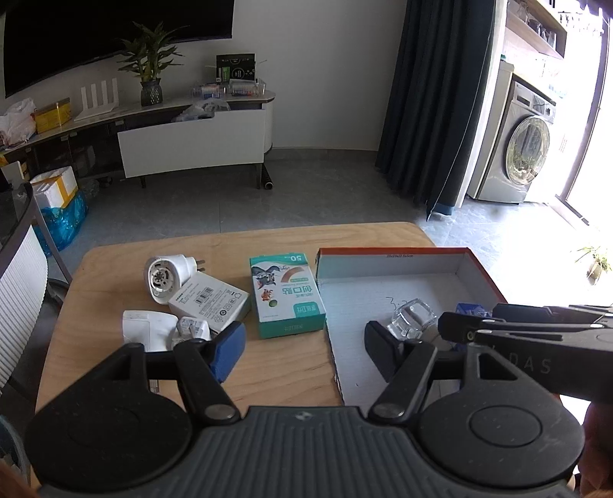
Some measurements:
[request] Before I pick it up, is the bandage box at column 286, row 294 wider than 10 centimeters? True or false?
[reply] false
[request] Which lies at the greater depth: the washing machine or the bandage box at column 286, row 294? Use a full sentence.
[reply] Between the washing machine and the bandage box at column 286, row 294, the greater distance from the camera belongs to the washing machine.
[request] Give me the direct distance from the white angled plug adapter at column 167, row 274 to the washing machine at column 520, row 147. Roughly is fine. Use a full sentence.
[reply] As the crow flies, the white angled plug adapter at column 167, row 274 to the washing machine at column 520, row 147 is 200 centimeters.
